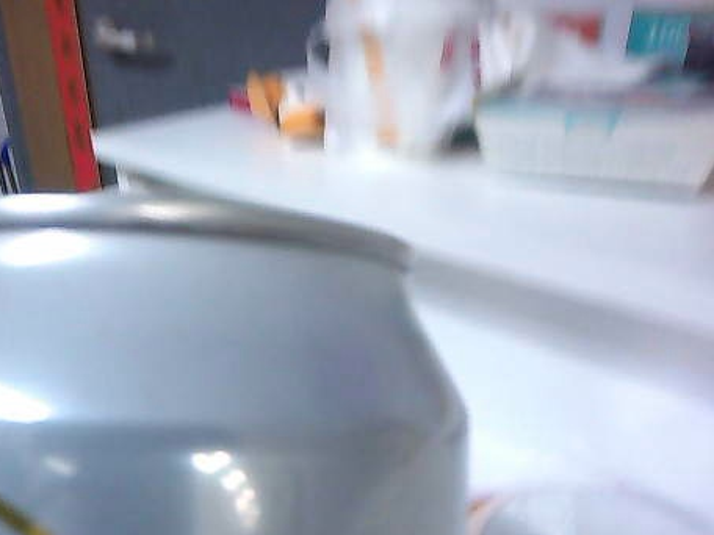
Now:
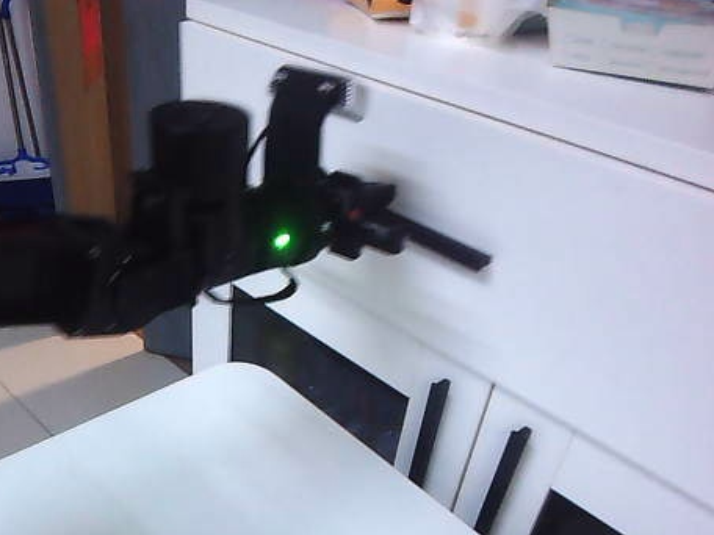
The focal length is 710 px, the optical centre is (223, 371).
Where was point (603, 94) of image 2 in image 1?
[552, 210]
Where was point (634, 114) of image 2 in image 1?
[591, 235]
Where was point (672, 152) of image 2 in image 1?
[644, 284]
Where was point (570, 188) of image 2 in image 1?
[521, 333]
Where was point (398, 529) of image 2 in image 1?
out of view
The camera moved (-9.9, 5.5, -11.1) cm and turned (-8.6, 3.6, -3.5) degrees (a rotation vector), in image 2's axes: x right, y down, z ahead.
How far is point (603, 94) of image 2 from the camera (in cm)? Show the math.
Same point in image 1: (552, 210)
Lens distortion: small
Without the rotation = (552, 210) rotated by (8.6, -3.6, 3.5) degrees = (525, 119)
Parallax in x = 525 - 603 = -78 px
Pixels from centre = 525 - 223 = 302 px
Depth = (focal length · move right - pixels from centre · move ahead) / parallax = (710 · (-9.9) - 302 · (-11.1)) / (-78) = (-7029 - (-3352.2)) / (-78) = -3676.8 / (-78) = 47.1 cm
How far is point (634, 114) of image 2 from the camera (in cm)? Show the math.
Same point in image 1: (591, 235)
Lens distortion: small
Without the rotation = (591, 235) rotated by (8.6, -3.6, 3.5) degrees = (560, 149)
Parallax in x = 560 - 634 = -74 px
Pixels from centre = 560 - 223 = 337 px
Depth = (focal length · move right - pixels from centre · move ahead) / parallax = (710 · (-9.9) - 337 · (-11.1)) / (-74) = (-7029 - (-3740.7)) / (-74) = -3288.3 / (-74) = 44.4 cm
